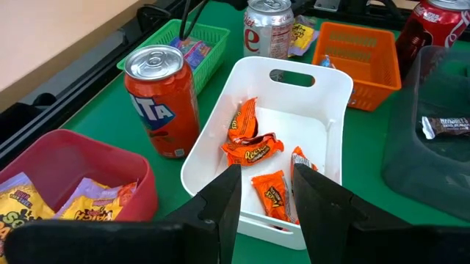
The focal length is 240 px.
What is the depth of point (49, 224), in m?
0.04
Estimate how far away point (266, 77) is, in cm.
30.8
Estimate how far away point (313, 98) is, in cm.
31.0
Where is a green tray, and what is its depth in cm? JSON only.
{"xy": [213, 35], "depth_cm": 39.7}
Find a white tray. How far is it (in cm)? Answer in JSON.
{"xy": [299, 111], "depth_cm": 33.1}
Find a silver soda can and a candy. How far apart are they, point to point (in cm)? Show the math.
Silver soda can: pixel (268, 23), depth ≈ 29.0 cm
Candy: pixel (247, 155), depth ≈ 26.6 cm
Difference across the image ≈ 16.2 cm
Depth difference = 29.0 - 26.6 = 2.4 cm
Distance = √(difference across the image² + depth difference²) = √(16.2² + 2.4²) = 16.4 cm
